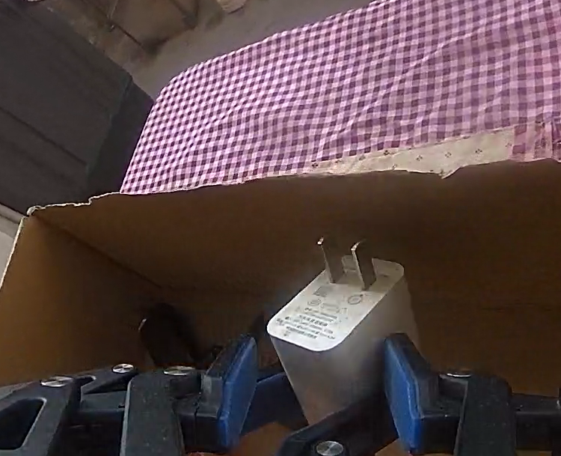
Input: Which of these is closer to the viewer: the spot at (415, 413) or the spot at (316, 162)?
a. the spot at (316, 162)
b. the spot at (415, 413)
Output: b
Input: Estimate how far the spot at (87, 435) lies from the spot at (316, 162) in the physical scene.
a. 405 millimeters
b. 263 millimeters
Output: b
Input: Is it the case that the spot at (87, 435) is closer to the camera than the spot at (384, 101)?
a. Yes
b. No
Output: a
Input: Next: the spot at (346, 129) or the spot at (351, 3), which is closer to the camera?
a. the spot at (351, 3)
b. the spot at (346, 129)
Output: b
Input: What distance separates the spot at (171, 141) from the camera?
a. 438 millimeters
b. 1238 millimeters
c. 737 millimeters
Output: a
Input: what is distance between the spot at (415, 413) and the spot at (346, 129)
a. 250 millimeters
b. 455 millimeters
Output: a
